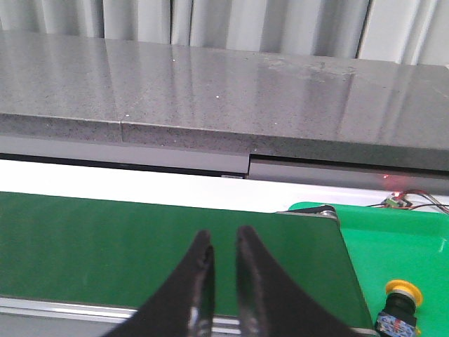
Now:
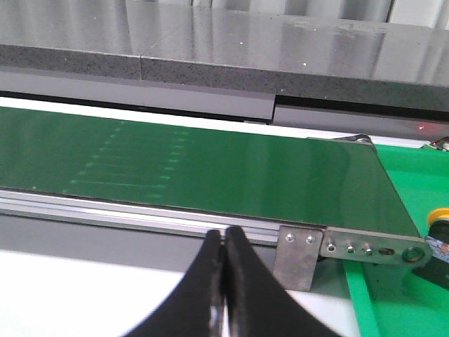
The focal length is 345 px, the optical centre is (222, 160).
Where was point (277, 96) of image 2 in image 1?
[251, 155]
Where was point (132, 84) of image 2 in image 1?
[114, 145]
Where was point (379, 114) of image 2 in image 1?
[345, 167]
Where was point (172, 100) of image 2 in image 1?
[152, 158]
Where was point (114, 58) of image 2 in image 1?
[96, 123]
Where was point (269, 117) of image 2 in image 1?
[245, 171]
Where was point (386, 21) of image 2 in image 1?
[356, 56]
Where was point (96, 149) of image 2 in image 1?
[80, 239]
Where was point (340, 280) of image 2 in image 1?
out of view
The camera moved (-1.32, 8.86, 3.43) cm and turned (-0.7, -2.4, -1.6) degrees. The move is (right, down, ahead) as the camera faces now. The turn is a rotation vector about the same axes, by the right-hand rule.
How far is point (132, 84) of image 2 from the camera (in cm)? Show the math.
Same point in image 1: (114, 145)
Lens distortion: small
Corrected for the turn = (114, 145) rotated by (0.7, 2.4, 1.6) degrees = (130, 138)
Disparity in y = 138 - 84 = 54 px
Pixels from centre = 138 - 160 = -22 px
Depth = (focal length × move down - pixels from centre × move ahead) / disparity = (345 × 8.86 - (-22) × 3.43) / 54 = (3056.7 - (-75.46)) / 54 = 3132.16 / 54 = 58.0 cm
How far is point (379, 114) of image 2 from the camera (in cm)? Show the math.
Same point in image 1: (345, 167)
Lens distortion: small
Corrected for the turn = (345, 167) rotated by (0.7, 2.4, 1.6) degrees = (361, 167)
Disparity in y = 167 - 114 = 53 px
Pixels from centre = 167 - 160 = 7 px
Depth = (focal length × move down - pixels from centre × move ahead) / disparity = (345 × 8.86 - 7 × 3.43) / 53 = (3056.7 - 24.01) / 53 = 3032.69 / 53 = 57.2 cm
